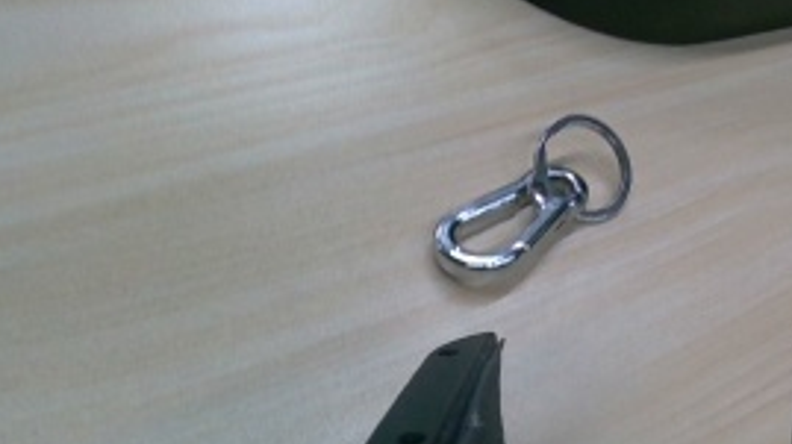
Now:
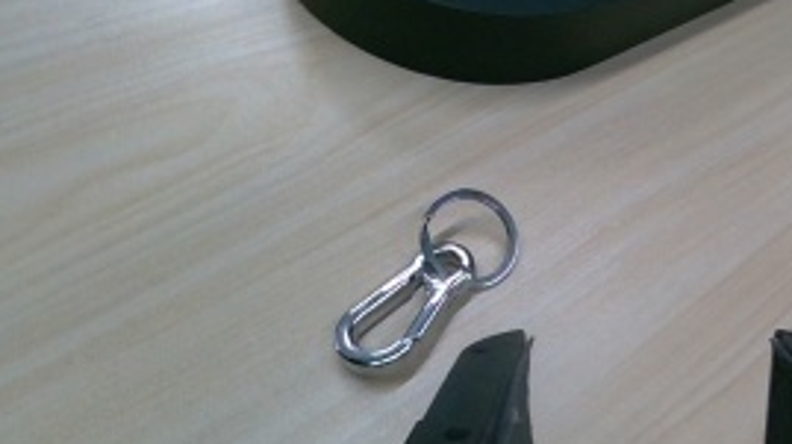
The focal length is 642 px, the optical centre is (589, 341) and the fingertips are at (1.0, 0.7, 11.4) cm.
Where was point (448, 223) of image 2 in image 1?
[561, 152]
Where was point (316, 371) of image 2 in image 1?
[406, 267]
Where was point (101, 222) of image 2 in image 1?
[200, 73]
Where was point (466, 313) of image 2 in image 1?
[569, 243]
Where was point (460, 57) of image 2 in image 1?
[582, 1]
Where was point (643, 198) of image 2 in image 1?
[753, 173]
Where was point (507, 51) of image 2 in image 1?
[631, 5]
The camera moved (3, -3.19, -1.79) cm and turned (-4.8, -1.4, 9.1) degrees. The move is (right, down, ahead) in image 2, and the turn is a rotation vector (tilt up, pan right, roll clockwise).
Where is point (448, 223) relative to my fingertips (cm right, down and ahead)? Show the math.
Same point in image 1: (561, 152)
Lens distortion: small
With the camera's turn undone = (561, 152) rotated by (4.8, 1.4, -9.1) degrees = (541, 98)
Parallax in y = 98 − 223 = -125 px
Pixels from centre = 98 − 341 = -243 px
Depth = (focal length × move down − pixels from centre × move ahead) / parallax = (642 × (-3.19) − (-243) × (-1.79)) / (-125) = (-2047.98 − 434.97) / (-125) = -2482.95 / (-125) = 19.9 cm
Right of the camera = (x − centre x) × depth / focal length = (448 − 589) × 19.9 / 642 = -4.4 cm
Down from the camera = (y − centre y) × depth / focal length = (223 − 341) × 19.9 / 642 = -3.7 cm
From the fingertips = (right, down, depth) − fingertips = (-4.4, -3.7, 19.9) − (1.0, 0.7, 11.4) = (-5.4, -4.4, 8.5) cm
If I closed now, would that point be between the fingertips? no
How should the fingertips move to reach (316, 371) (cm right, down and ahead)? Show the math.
Same point in image 1: (406, 267)
Lens distortion: small
With the camera's turn undone = (406, 267) rotated by (4.8, 1.4, -9.1) degrees = (407, 242)
Parallax in y = 242 − 371 = -129 px
Pixels from centre = 242 − 341 = -99 px
Depth = (focal length × move down − pixels from centre × move ahead) / parallax = (642 × (-3.19) − (-99) × (-1.79)) / (-129) = (-2047.98 − 177.21) / (-129) = -2225.19 / (-129) = 17.2 cm
Right of the camera = (x − centre x) × depth / focal length = (316 − 589) × 17.2 / 642 = -7.3 cm
Down from the camera = (y − centre y) × depth / focal length = (371 − 341) × 17.2 / 642 = 0.8 cm
From the fingertips = (right, down, depth) − fingertips = (-7.3, 0.8, 17.2) − (1.0, 0.7, 11.4) = (-8.3, 0.1, 5.8) cm
If I closed now, would that point be between the fingertips? no
